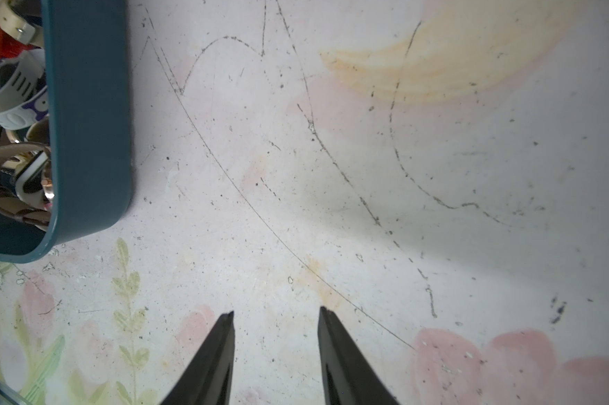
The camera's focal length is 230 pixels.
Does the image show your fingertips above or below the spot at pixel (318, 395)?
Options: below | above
above
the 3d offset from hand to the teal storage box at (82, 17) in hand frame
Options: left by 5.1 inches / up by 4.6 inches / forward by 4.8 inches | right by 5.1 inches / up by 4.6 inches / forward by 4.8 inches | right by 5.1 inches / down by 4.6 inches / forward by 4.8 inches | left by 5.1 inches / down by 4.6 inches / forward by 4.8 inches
left by 5.1 inches / up by 4.6 inches / forward by 4.8 inches
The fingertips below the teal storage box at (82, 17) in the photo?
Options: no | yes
yes
